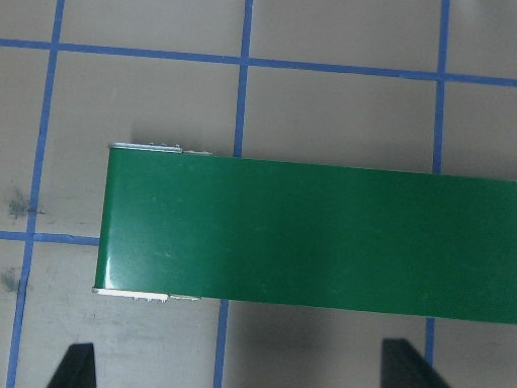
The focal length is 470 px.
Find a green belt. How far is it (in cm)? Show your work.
Pixel: (198, 225)
Edge pixels: (306, 305), (316, 166)
Size in the image = √((316 − 306)² + (305 − 166)²) = 139 px
Physical size ≈ 14.7 cm
Distance from the camera = focal length × physical size / size in the image = 470 × 14.7 / 139 = 49.7 cm
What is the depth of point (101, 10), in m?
0.606
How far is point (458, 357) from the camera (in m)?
0.547
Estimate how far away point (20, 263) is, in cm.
56.9
